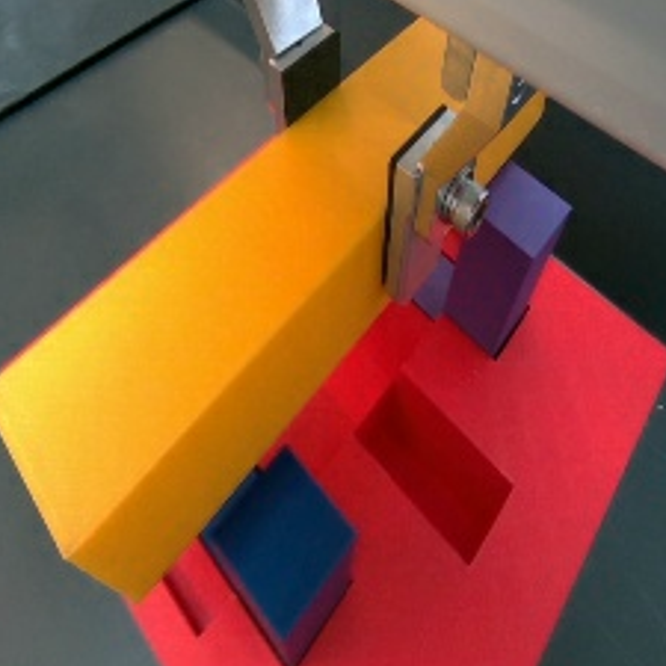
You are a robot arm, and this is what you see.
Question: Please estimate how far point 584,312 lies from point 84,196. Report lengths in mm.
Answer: approximately 332 millimeters

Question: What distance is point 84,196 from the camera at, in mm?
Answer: approximately 334 millimeters

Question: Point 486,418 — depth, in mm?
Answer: approximately 208 millimeters

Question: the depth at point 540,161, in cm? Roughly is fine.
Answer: approximately 30 centimeters

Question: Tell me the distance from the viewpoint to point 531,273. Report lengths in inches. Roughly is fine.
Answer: approximately 7 inches

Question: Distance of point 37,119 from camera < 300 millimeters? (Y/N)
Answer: N

